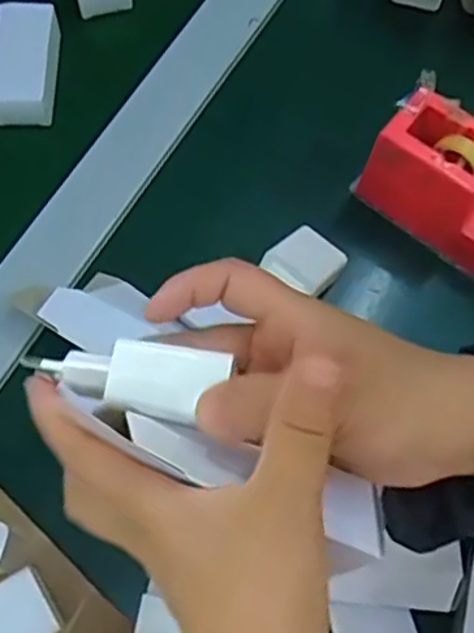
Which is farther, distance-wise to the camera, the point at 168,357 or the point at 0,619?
the point at 0,619

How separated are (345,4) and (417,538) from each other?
0.439 metres

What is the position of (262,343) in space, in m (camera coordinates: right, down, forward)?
(0.010, 0.010, 0.293)

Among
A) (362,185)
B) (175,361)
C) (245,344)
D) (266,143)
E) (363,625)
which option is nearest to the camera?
(175,361)

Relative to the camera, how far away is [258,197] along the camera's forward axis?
0.572 metres

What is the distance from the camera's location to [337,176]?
587mm

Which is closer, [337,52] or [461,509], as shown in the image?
[461,509]

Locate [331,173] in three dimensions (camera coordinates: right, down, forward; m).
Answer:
(0.073, -0.111, 0.585)

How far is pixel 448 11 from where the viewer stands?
59.7 cm

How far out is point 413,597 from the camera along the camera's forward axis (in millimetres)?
405

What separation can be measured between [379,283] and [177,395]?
0.282 metres

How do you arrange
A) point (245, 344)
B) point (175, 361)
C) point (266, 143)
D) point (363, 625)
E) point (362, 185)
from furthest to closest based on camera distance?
point (266, 143)
point (362, 185)
point (363, 625)
point (245, 344)
point (175, 361)

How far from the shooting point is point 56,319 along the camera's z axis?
0.460 metres

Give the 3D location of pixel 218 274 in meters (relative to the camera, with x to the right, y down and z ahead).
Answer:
(-0.007, -0.016, 0.290)

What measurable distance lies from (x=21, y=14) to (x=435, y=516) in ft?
1.514

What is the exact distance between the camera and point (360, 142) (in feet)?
1.931

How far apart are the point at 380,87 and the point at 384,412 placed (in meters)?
0.409

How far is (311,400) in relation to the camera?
0.232 m

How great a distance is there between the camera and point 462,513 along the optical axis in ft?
1.034

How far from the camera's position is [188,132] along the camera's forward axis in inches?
22.68

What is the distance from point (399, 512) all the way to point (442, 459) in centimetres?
5.6

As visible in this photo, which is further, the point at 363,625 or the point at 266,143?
the point at 266,143

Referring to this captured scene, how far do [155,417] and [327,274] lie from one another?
240 millimetres
